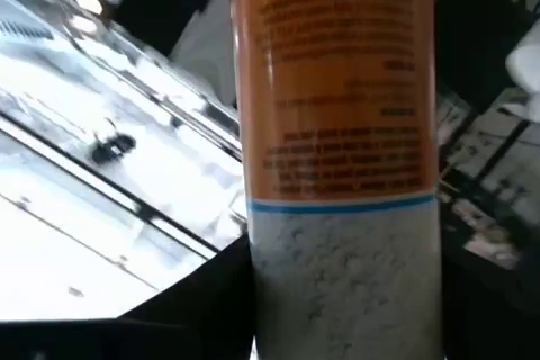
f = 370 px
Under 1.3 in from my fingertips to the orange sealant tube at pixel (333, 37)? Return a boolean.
false
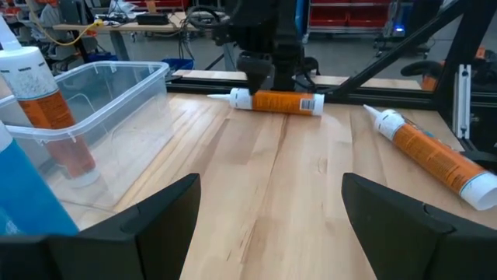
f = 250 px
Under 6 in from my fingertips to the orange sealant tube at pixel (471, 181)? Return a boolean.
false
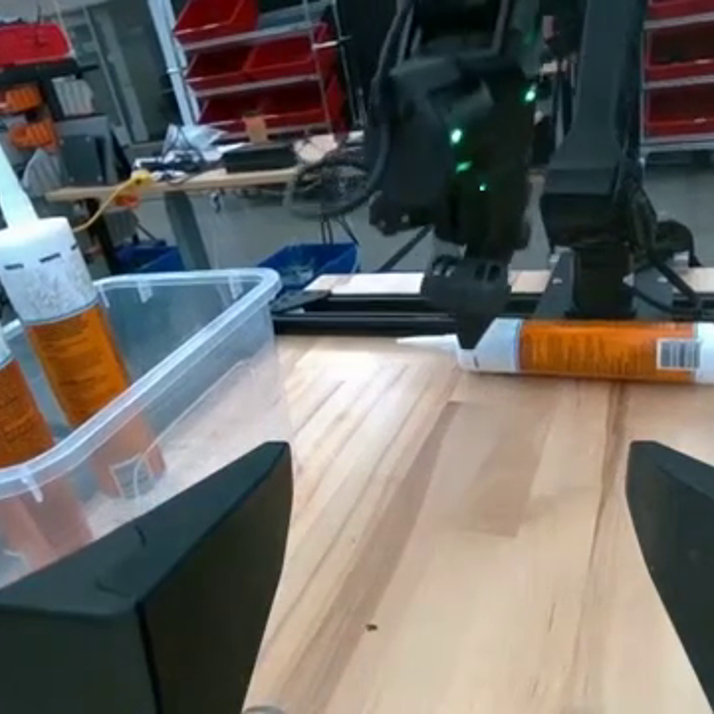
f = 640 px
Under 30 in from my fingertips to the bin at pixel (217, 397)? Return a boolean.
true
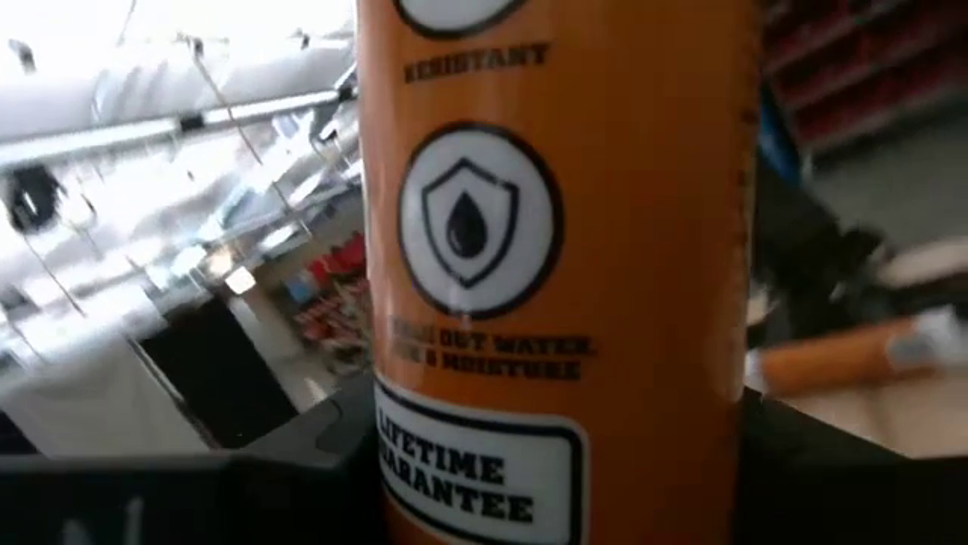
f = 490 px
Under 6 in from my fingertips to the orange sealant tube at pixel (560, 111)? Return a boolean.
true
